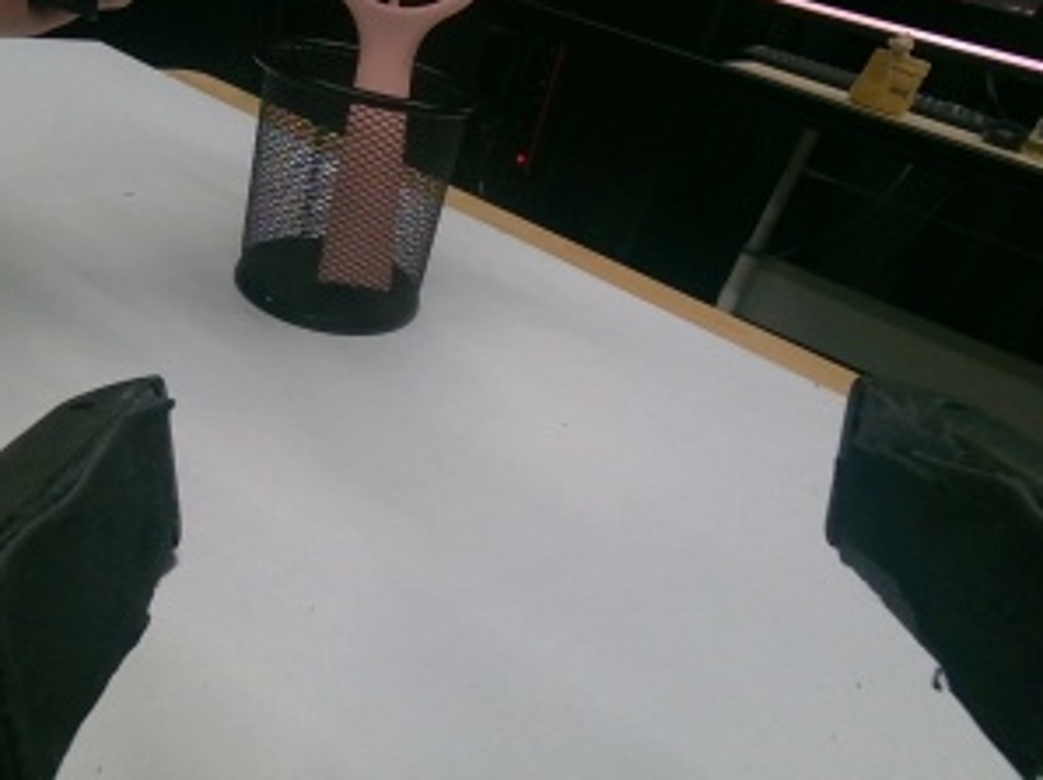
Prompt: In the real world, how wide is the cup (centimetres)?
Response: 7.7 cm

